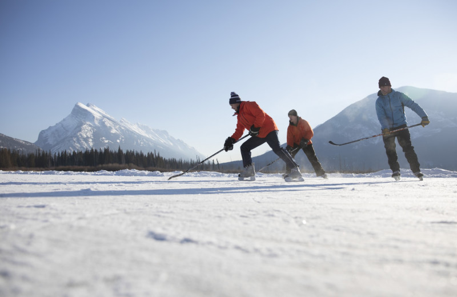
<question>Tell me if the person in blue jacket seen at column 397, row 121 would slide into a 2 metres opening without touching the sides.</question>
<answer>Yes.</answer>
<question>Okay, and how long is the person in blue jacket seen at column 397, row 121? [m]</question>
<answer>Approximately 1.688 metres.</answer>
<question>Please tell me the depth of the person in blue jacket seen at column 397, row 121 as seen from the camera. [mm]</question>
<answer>Approximately 4648 millimetres.</answer>
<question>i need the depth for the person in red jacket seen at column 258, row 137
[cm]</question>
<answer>Approximately 471.7 centimetres.</answer>
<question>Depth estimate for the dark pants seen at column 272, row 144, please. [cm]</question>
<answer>Approximately 465.8 centimetres.</answer>
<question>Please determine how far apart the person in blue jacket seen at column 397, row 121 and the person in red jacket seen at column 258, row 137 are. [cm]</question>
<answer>Approximately 219.5 centimetres.</answer>
